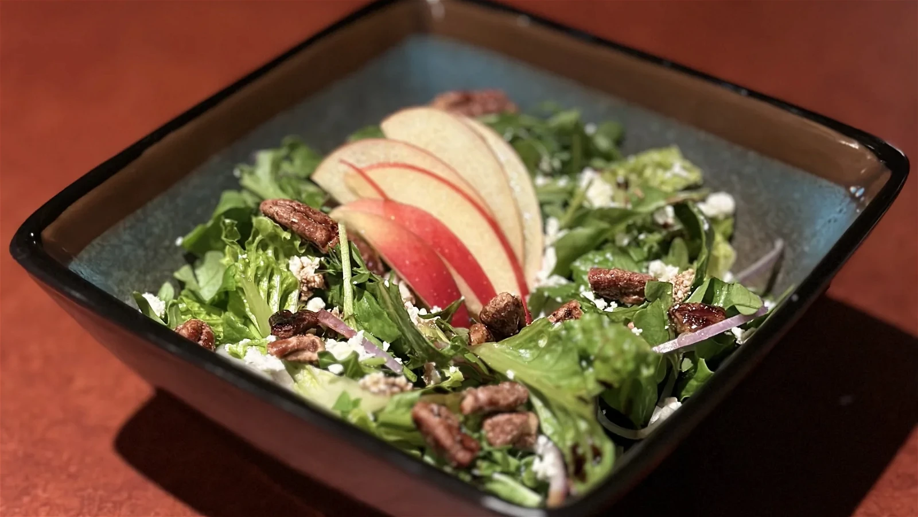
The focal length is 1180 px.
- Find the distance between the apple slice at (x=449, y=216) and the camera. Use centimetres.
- The apple slice at (x=449, y=216) sits about 32.6 centimetres away.
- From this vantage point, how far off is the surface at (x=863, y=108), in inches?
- Maybe 16.7 inches.
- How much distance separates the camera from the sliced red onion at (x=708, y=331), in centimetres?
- About 28.0 centimetres from the camera.
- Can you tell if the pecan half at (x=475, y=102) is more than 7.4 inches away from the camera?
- yes
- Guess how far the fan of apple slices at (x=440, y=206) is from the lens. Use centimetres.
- Somewhere near 32.6 centimetres.
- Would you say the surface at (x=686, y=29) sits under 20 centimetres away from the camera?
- no
